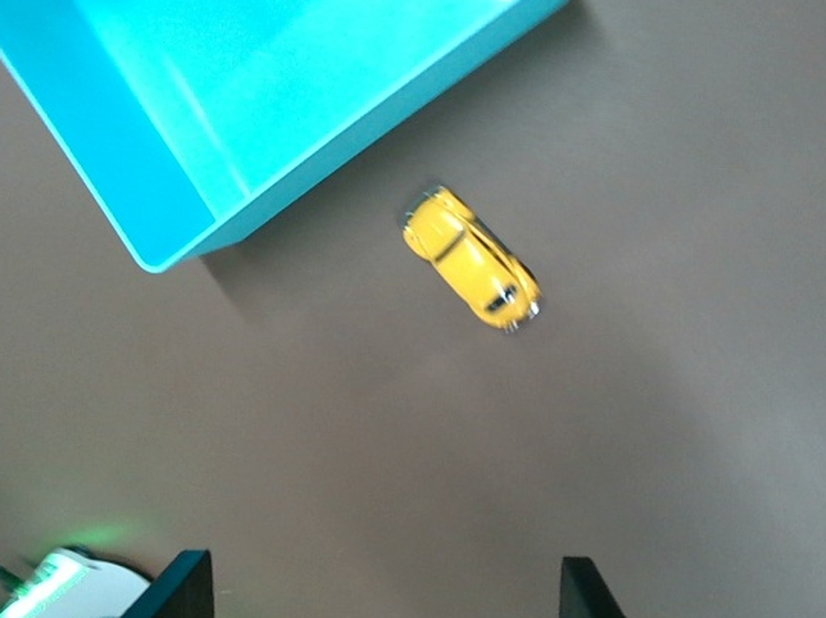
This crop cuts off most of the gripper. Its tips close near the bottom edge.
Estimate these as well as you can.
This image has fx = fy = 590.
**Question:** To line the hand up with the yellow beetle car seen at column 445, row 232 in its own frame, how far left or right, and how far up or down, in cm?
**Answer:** 2.4 to the right, 13.2 up

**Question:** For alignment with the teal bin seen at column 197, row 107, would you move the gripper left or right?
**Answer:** left

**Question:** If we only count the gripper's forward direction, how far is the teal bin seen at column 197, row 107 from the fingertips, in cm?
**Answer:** 30.1

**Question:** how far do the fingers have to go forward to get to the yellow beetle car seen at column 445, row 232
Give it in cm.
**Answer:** 25.7

